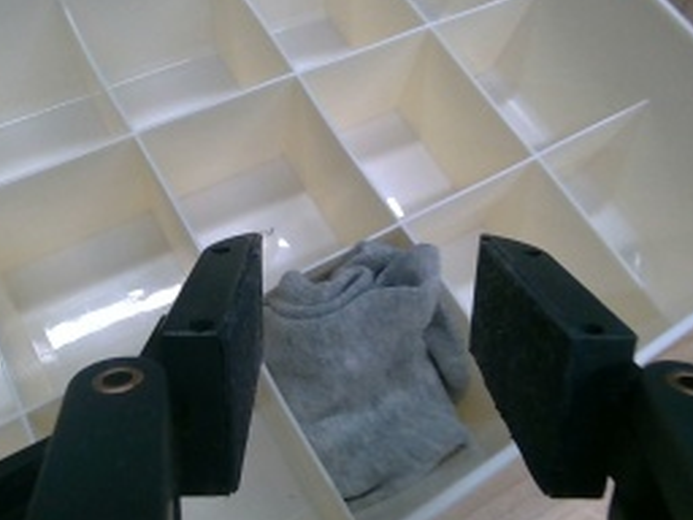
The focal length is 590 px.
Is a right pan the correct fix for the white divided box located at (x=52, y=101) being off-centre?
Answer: No
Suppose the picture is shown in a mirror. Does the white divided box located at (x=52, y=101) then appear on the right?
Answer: Yes
